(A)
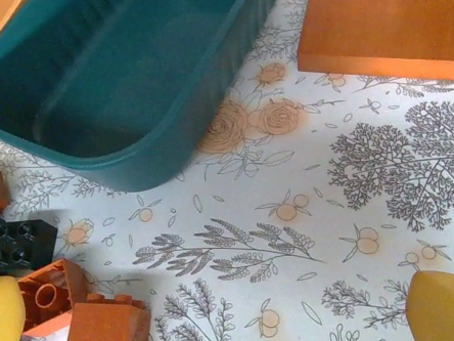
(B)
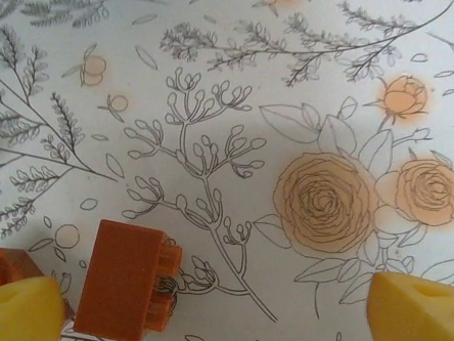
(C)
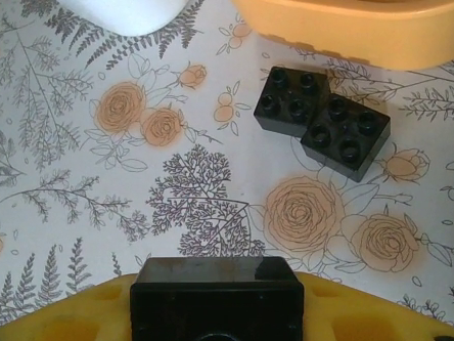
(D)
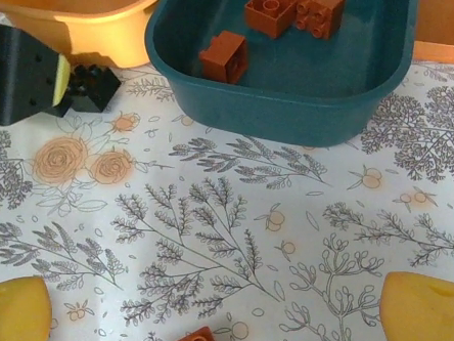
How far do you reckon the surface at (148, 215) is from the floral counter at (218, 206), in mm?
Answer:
46mm.
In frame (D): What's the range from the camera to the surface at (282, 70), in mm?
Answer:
310mm.
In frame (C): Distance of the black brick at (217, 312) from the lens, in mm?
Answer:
73mm.
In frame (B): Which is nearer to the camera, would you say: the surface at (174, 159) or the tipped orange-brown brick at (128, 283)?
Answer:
The tipped orange-brown brick at (128, 283).
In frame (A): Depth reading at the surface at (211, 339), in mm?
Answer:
219mm.
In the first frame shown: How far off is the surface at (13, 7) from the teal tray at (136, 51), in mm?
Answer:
96mm.
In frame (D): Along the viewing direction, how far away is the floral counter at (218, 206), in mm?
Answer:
262mm.
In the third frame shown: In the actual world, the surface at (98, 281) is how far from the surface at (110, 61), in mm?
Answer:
158mm.
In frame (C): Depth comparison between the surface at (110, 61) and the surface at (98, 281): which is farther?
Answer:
The surface at (110, 61).
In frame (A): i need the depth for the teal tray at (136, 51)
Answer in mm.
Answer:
323mm.
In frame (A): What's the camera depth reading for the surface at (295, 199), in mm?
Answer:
244mm.
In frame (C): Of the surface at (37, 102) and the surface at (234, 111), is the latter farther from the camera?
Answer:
Nope.
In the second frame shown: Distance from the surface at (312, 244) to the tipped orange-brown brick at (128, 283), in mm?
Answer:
70mm.
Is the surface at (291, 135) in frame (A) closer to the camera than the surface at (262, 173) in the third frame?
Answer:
Nope.
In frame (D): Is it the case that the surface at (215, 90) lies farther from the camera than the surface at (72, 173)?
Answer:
Nope.
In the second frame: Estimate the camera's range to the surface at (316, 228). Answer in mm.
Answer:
152mm.
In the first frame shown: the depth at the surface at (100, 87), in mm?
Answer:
314mm.
